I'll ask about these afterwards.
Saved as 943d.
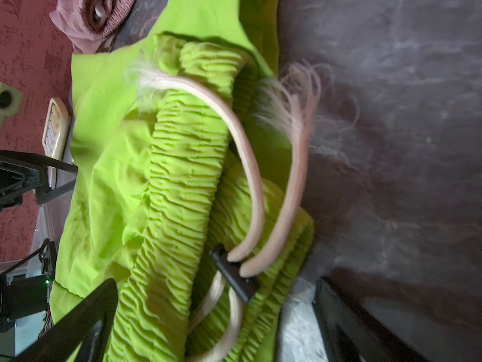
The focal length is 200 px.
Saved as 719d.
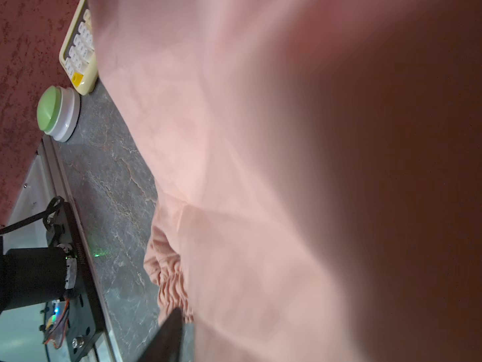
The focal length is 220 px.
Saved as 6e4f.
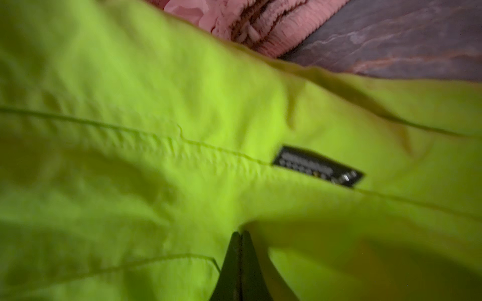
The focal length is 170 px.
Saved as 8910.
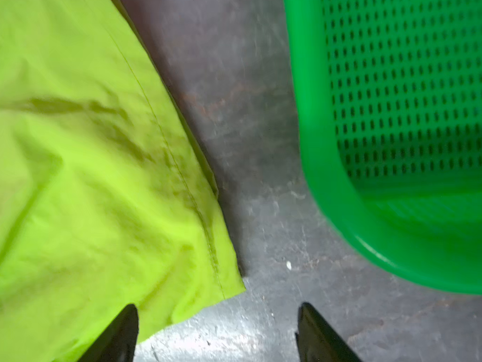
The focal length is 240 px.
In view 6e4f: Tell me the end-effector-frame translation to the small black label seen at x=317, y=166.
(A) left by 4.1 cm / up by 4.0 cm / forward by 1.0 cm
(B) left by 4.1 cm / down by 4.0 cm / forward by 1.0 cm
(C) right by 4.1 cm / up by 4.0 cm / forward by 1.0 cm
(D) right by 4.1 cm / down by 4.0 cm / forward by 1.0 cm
C
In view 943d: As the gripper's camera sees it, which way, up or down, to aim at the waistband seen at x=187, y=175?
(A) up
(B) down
A
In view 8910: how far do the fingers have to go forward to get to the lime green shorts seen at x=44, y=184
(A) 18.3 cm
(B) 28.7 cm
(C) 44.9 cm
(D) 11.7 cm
D
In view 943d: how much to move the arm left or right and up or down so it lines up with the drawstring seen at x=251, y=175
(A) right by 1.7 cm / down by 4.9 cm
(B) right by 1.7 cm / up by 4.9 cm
B
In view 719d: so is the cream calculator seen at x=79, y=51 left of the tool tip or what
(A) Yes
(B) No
A
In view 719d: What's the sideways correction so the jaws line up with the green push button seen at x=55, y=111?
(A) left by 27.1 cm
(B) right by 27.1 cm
A
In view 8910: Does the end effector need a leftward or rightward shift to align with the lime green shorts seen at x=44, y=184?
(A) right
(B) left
B
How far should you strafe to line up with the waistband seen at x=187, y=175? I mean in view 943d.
Left by 1.1 cm.
